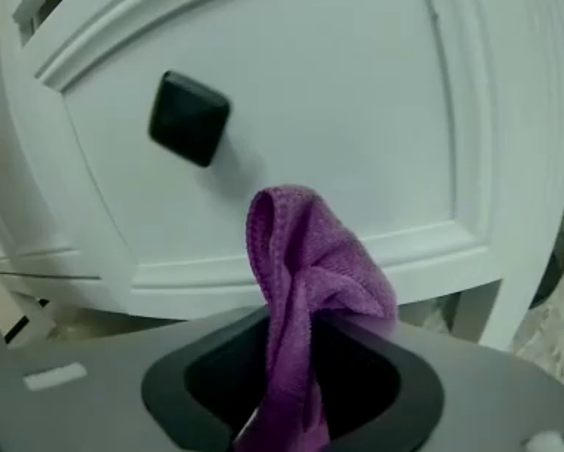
- Identify whichever of the point at (213, 104) and the point at (273, 273) lies farther from the camera. Reply in plain English.
- The point at (273, 273), by depth.
- Identify whichever of the knob at (188, 116) and the cloth at (307, 282) lies farther from the camera. Reply in plain English.
- The cloth, by depth.
- Identify whichever of the point at (293, 402) and the point at (148, 239) lies farther from the camera. Reply in plain English.
- The point at (148, 239), by depth.
- From this vantage point, how far off is the point at (313, 245)? Roughly is fine. Reply in plain English.
- The depth is 0.10 metres.
- Depth to the point at (391, 31), please. Roughly is fine. Reply in plain English.
- 0.06 metres or so.
